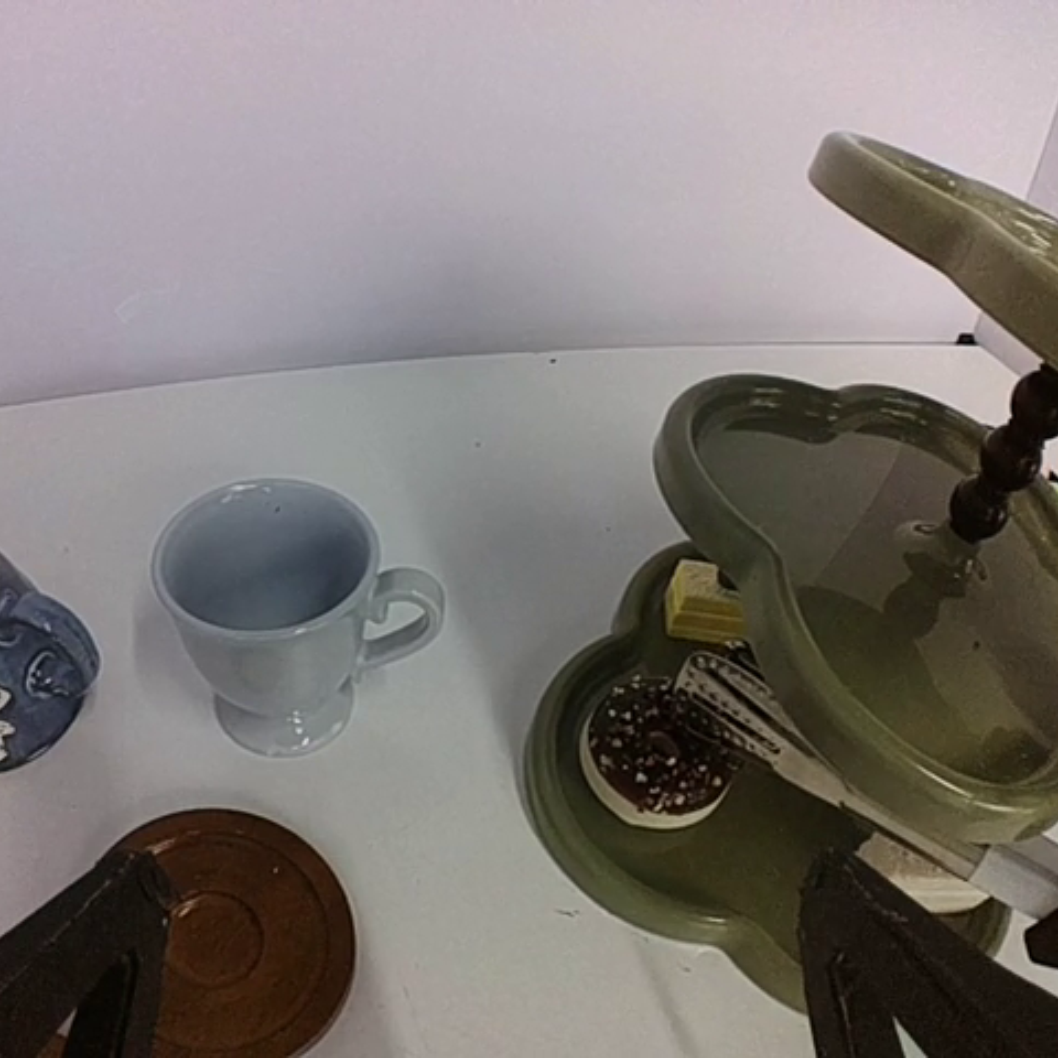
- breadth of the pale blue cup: 3.9 inches
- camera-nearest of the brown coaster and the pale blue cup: the brown coaster
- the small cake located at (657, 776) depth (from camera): 11.5 inches
